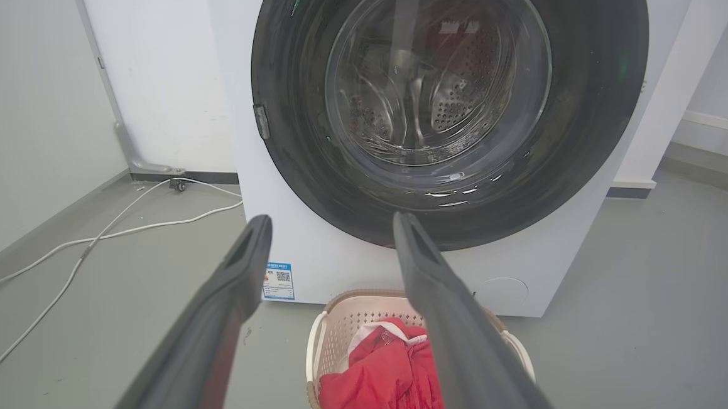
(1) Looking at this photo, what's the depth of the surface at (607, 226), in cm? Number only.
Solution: 101.7
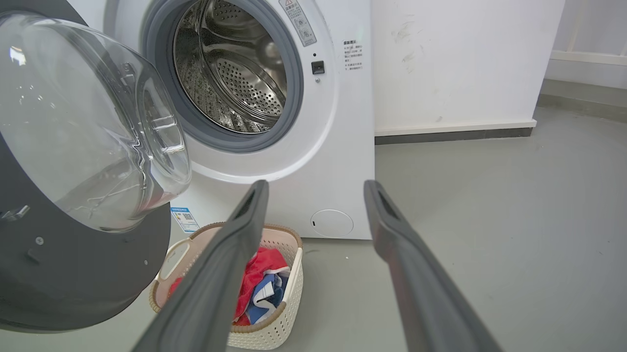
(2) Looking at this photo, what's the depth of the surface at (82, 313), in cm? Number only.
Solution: 22.6
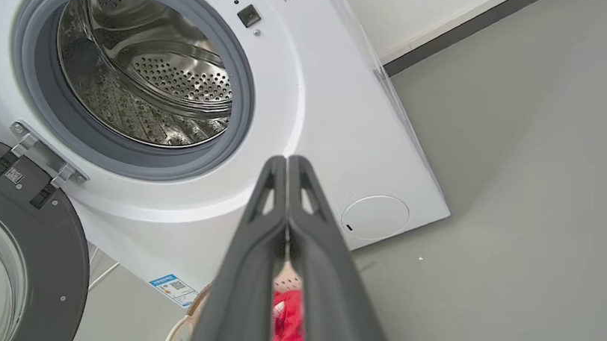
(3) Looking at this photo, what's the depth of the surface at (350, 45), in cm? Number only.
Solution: 44.8
